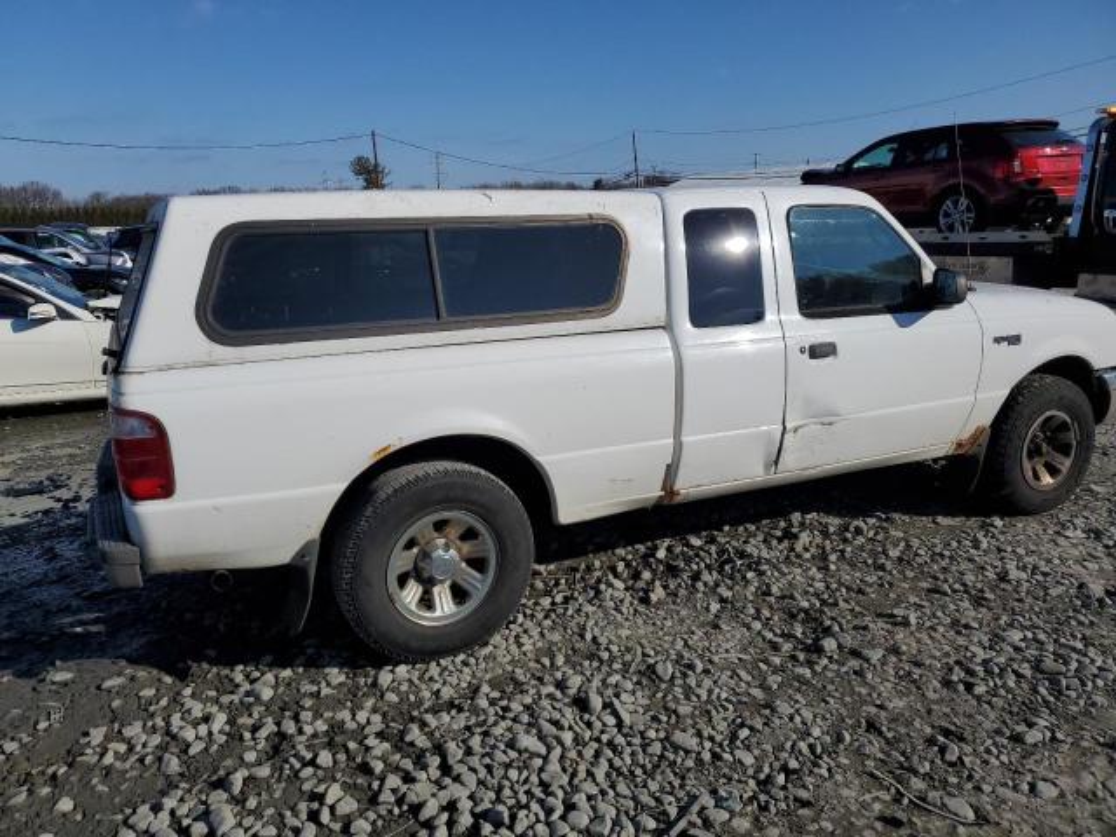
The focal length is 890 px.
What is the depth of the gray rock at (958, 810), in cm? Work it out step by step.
Edge pixels: (943, 798), (975, 819)
Actual span ~ 11.6 cm
Span in the image = sqrt((975 - 943)**2 + (819 - 798)**2) = 38 px
Depth = focal length * actual span / span in the image = 890 * 11.6 / 38 = 271.7 cm
